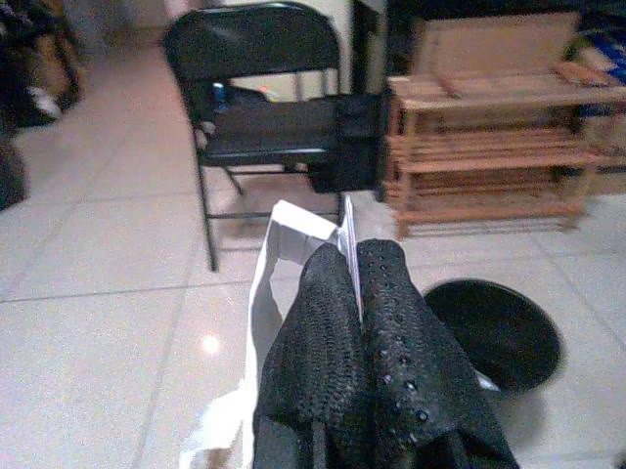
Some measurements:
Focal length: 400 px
Input: I'd like to know the distance between point [410, 111] and point [192, 50]. [mm] No need to be exact. Format: JSON
Output: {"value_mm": 517}
Input: Am I right that point [441, 40] is closer to the camera than point [192, 50], or not? Format: JSON
Output: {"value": false}
Input: Distance of point [272, 22] from the lens (mm)? No need to be exact. Format: JSON
Output: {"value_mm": 832}
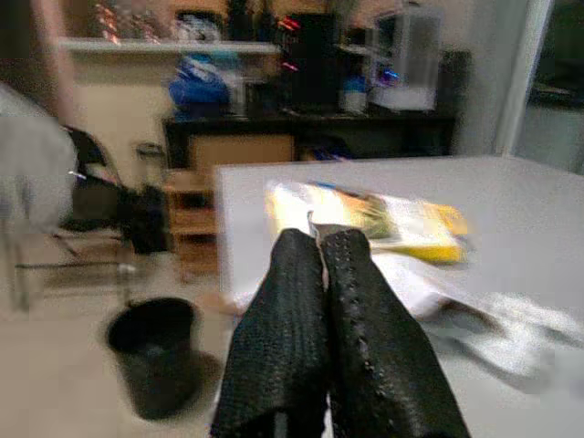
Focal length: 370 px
Input: I'd like to know the distance between point [557, 401] and point [420, 276]. [mm] No need to be exact. Format: JSON
Output: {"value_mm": 122}
Input: Am I right that point [318, 326] is closer to the camera than point [420, 276], or not? Format: JSON
Output: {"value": true}
Input: Distance of point [383, 314] from the lens (mm)? No need to be exact. Format: JSON
Output: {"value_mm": 64}
